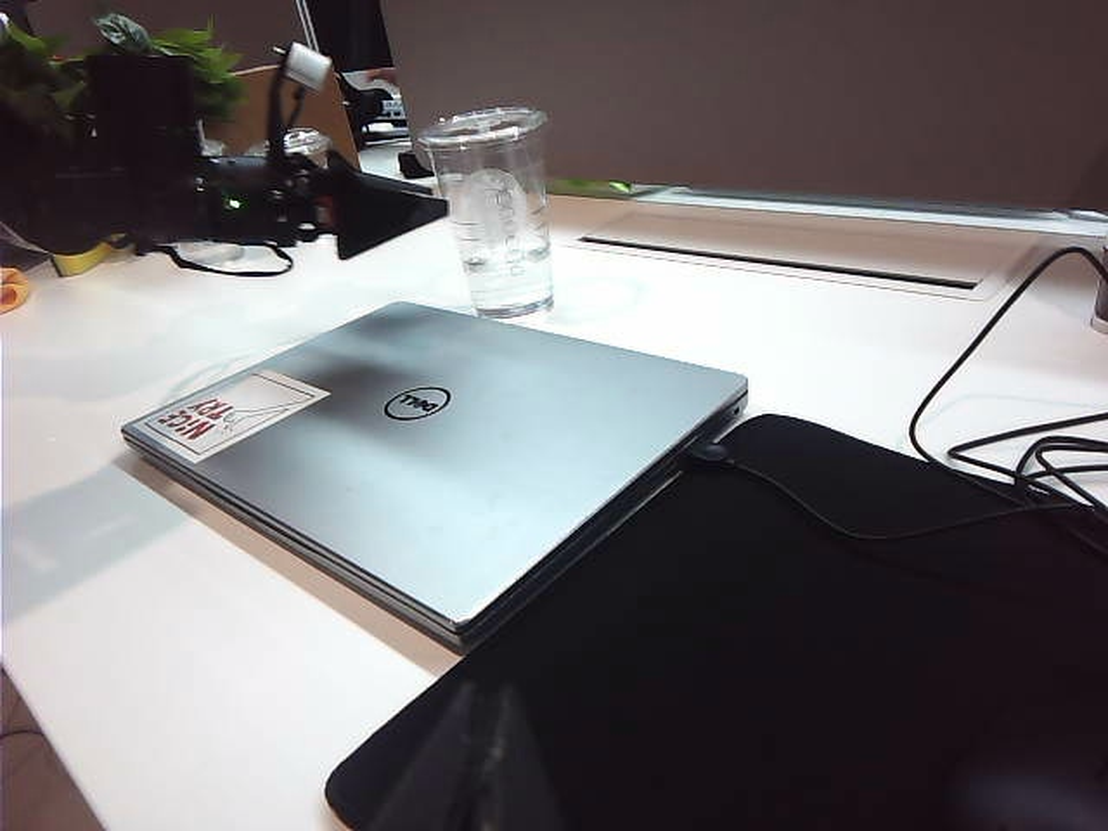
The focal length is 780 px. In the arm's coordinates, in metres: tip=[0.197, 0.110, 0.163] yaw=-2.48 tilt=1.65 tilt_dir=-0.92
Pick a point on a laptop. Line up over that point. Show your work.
Laptop: pixel (452, 459)
Spot straight below the gripper: below the image
Offset right in the image ≈ -0.069 m
Offset up in the image ≈ 0.289 m
Image right, in the arm's axes = (cos(yaw), sin(yaw)) = (cos(-2.48), sin(-2.48)) = (-0.789, -0.614)
Image up, in the arm's axes = (-sin(yaw), cos(yaw)) = (0.614, -0.789)
Move = offset right × image right + offset up × image up = -0.069 × (-0.789, -0.614) + 0.289 × (0.614, -0.789) = (0.232, -0.186) m
Goal = tip + move = (0.197, 0.110) + (0.232, -0.186) = (0.429, -0.076) m
Distance to move = √(0.232² + (-0.186)²) = 0.297 m
Lined up already (within 0.02 m)? 0.297 ≥ 0.02, so no
